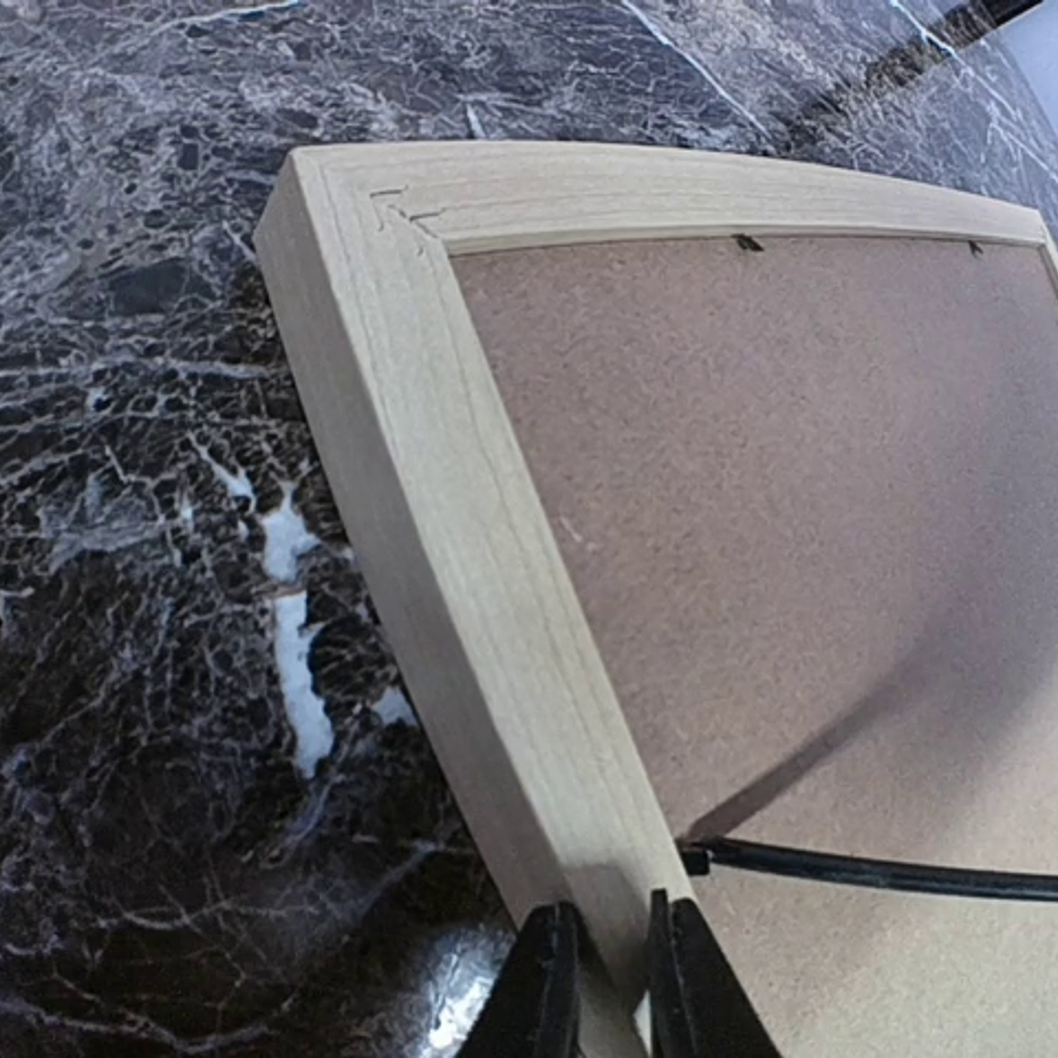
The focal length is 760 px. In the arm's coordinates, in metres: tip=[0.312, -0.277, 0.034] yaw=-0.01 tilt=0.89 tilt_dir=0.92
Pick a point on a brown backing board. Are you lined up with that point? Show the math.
Brown backing board: at (823, 468)
Where the gripper would land if lowered straight down: (613, 932)
Gap right in the picture: about 0.058 m
Gap up in the picture: about 0.079 m
Picture right, in the arm's axes = (cos(yaw), sin(yaw)) = (cos(-0.01), sin(-0.01)) = (1.000, -0.010)
Picture up, in the arm's axes = (-sin(yaw), cos(yaw)) = (0.010, 1.000)
Move = gap right * picture right + gap up * picture up = 0.058 * (1.000, -0.010) + 0.079 * (0.010, 1.000) = (0.059, 0.078) m
Target = tip + move = (0.312, -0.277) + (0.059, 0.078) = (0.371, -0.199) m
Length of the move = sqrt(0.059^2 + 0.078^2) = 0.098 m
Lined up (within 0.02 m)? 0.098 >= 0.02, so no
